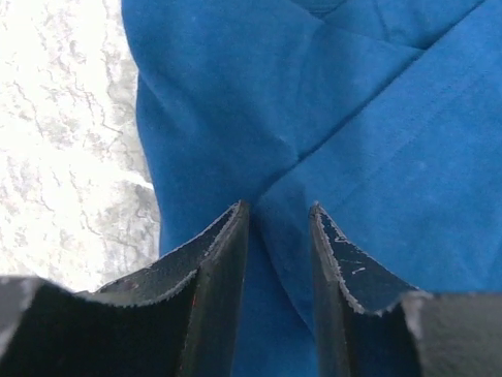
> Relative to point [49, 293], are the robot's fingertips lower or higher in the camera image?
The robot's fingertips are higher in the camera image.
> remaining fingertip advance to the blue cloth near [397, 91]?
The blue cloth near [397, 91]: 6.1cm.
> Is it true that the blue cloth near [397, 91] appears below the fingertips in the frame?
No.
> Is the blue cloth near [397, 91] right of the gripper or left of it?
Should be right.
